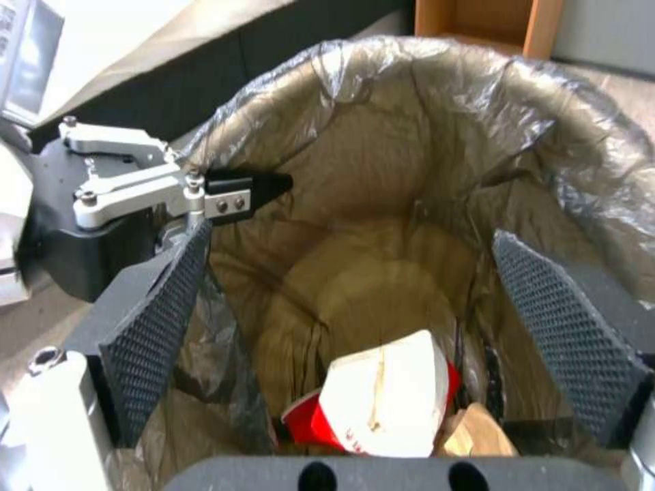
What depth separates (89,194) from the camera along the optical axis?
0.145 metres

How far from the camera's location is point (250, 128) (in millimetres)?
180

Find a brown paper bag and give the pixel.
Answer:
(477, 433)

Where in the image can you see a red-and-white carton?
(386,399)

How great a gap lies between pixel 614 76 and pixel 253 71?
1135mm

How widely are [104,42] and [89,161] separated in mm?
505

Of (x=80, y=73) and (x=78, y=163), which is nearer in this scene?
(x=78, y=163)

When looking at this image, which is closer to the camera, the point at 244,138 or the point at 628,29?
the point at 244,138

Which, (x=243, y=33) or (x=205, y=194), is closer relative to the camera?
(x=205, y=194)

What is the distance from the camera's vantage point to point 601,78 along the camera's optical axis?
1.037m

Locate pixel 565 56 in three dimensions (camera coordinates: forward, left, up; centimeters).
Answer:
(114.5, -82.5, 49.4)

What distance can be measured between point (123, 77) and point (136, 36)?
60 millimetres

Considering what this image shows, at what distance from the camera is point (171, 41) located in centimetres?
60.7

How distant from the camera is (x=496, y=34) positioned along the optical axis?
4.109 ft

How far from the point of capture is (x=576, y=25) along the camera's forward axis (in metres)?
1.093

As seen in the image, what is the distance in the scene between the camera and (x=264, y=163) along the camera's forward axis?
19.7cm

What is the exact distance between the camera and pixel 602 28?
3.453 ft

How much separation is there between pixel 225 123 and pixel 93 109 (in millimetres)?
555

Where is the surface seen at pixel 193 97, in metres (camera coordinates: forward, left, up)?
(0.705, 0.287, 0.237)
